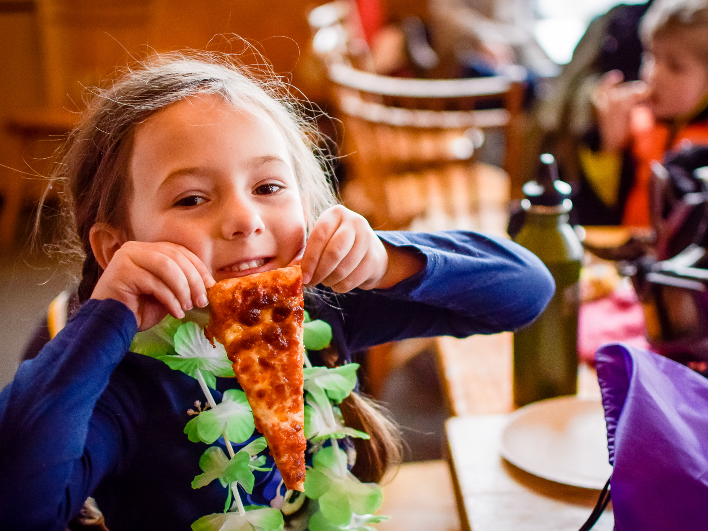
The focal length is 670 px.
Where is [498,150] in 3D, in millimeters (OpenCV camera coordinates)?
(901, -714, 4212)

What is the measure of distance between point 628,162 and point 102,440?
186 centimetres

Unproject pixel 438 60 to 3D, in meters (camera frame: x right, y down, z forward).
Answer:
(0.54, -1.32, 4.32)

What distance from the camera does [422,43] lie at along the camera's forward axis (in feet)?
15.0

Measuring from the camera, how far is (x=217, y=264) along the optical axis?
0.67 m

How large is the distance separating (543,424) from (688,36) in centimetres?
161

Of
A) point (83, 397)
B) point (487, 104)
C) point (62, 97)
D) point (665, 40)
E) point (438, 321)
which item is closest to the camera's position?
point (83, 397)

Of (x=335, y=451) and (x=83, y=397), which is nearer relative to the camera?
(x=83, y=397)

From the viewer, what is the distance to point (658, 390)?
689 millimetres

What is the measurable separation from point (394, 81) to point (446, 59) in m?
1.90

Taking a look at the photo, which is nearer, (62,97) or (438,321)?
(438,321)

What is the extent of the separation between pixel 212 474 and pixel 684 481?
0.44 metres

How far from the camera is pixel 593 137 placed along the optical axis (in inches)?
86.2

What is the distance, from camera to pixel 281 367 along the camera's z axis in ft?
2.07

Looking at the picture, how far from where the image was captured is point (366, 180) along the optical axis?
2.38 meters

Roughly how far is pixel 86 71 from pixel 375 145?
10.4 feet

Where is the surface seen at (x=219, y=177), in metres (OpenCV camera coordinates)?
(-0.13, -0.09, 0.67)

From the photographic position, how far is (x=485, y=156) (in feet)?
13.2

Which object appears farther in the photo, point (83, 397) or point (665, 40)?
point (665, 40)

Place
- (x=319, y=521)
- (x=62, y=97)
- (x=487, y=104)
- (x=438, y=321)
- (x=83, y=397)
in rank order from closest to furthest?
(x=83, y=397) → (x=319, y=521) → (x=438, y=321) → (x=487, y=104) → (x=62, y=97)

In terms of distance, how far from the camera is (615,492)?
24.6 inches

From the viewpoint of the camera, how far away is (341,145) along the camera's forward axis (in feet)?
9.92

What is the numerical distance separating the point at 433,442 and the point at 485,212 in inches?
31.4
